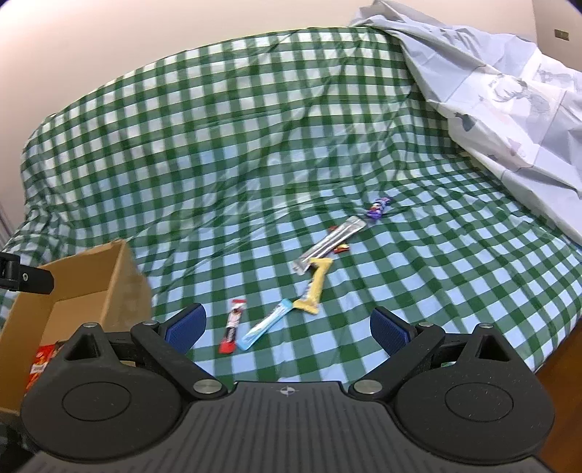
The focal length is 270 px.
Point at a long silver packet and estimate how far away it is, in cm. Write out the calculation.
Location: (329, 242)
Opposite edges: (293, 270), (361, 219)
Size in the image = sqrt((361 - 293)^2 + (270 - 219)^2) = 85 px
Actual size: about 16.7 cm
Depth = focal length * actual size / size in the image = 270 * 16.7 / 85 = 53.0 cm
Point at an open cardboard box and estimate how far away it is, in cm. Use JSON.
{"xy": [120, 284], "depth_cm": 36.4}
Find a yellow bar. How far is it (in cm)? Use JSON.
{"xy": [315, 289], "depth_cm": 41.8}
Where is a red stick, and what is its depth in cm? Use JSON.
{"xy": [233, 326], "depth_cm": 40.5}
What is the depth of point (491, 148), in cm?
55.3
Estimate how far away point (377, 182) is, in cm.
64.8
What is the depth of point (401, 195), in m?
0.613
